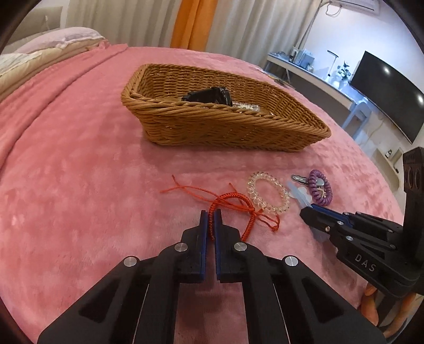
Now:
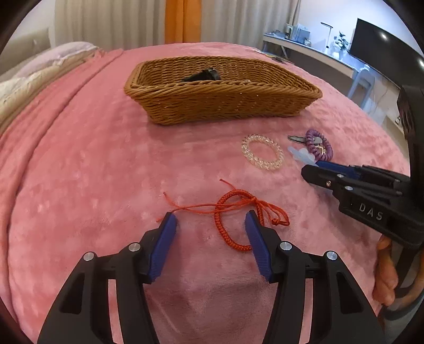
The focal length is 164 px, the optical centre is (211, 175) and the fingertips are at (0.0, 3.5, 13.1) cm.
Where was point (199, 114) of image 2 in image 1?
[203, 139]
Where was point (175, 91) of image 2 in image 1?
[184, 113]
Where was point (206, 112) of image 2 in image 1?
[211, 138]
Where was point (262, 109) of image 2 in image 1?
[269, 142]
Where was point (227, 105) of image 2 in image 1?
[234, 134]
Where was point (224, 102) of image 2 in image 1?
[233, 131]
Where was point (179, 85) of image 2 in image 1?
[189, 105]
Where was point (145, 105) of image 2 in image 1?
[143, 121]
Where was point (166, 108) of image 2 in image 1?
[167, 128]
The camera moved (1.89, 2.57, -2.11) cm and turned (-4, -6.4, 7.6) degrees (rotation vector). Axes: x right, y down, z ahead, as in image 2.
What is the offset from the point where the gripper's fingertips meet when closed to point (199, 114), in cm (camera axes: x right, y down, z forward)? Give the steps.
In image 1: (203, 139)
Lens distortion: small
Corrected for the turn = (203, 139) rotated by (4, 6.4, -7.6) degrees = (216, 127)
Disparity in x = 216 - 199 = 17 px
Pixels from centre = 216 - 211 = 5 px
Depth = (focal length * move right - pixels from centre * move ahead) / disparity = (164 * 1.89 - 5 * (-2.11)) / 17 = (309.96 - (-10.55)) / 17 = 320.51 / 17 = 18.9 cm
Right of the camera ≈ -1.4 cm
Down from the camera ≈ -7.3 cm
Offset = (right, down, depth) - fingertips = (-1.4, -7.3, 18.9) - (0.0, 3.5, 13.1) = (-1.4, -10.8, 5.8) cm
If I closed now, would that point be between the fingertips? no
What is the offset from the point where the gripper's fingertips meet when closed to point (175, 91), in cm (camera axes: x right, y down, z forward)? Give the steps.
In image 1: (184, 113)
Lens distortion: too large to triangulate
Depth by eye ≈ 13.8 cm
Right of the camera ≈ -3.4 cm
Down from the camera ≈ -7.9 cm
Offset = (right, down, depth) - fingertips = (-3.4, -7.9, 13.8) - (0.0, 3.5, 13.1) = (-3.4, -11.4, 0.7) cm
If I closed now, would that point be between the fingertips? no
